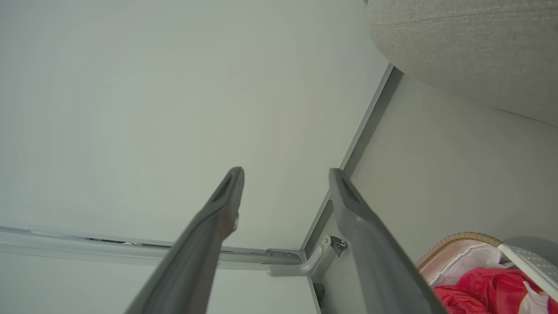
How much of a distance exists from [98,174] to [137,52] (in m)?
0.403

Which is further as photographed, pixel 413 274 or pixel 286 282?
pixel 286 282

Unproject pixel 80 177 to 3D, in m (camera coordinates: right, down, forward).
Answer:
(-0.628, 0.066, 0.658)

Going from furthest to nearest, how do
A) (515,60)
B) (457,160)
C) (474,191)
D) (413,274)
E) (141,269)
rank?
(141,269)
(457,160)
(474,191)
(515,60)
(413,274)

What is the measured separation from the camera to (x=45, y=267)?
585mm

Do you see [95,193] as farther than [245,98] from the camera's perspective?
Yes

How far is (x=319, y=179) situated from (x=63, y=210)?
90.2cm

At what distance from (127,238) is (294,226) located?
2.139 ft

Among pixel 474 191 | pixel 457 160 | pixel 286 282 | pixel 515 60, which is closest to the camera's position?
pixel 515 60

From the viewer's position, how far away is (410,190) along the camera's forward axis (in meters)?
0.577

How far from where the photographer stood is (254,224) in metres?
0.866

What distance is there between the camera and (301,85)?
0.632 meters

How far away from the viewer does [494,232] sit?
1.246 feet

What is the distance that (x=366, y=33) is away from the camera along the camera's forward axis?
585 mm

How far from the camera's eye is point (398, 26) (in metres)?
0.265

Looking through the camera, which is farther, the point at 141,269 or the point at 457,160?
the point at 141,269

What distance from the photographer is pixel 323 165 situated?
77.4 centimetres

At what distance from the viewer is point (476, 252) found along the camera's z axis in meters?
0.318

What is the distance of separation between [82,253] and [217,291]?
0.451 m

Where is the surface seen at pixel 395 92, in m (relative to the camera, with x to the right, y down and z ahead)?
(0.385, -0.212, 0.698)

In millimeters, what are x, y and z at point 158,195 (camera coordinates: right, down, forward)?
(-415, 135, 735)

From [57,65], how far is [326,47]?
2.291 feet

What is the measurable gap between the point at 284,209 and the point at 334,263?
11.30 inches
